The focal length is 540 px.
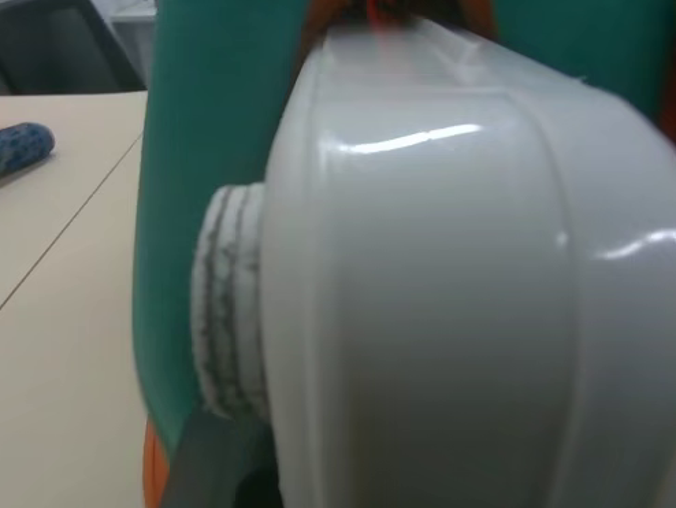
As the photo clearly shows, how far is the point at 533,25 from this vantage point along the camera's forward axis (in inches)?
3.06

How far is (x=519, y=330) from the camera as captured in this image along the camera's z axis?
5.0 cm

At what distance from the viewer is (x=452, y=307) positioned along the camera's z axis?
50 millimetres

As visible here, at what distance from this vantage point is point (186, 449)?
0.067m

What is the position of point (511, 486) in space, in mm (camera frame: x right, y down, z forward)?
(17, 23, 53)

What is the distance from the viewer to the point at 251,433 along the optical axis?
6.8cm

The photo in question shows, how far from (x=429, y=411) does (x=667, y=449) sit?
2.4cm

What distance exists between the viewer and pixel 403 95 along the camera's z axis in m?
0.065

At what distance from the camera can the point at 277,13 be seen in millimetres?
79

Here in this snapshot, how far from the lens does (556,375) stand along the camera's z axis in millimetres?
51

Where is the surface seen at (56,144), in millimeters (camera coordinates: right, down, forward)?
(-283, -110, 533)

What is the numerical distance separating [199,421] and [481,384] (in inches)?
1.54

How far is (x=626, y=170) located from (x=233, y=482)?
0.181 feet

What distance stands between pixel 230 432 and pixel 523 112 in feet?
0.171

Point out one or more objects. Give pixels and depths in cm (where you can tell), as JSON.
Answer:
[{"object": "teal fabric", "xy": [215, 96]}, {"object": "white box", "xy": [474, 343], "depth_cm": 5.0}]
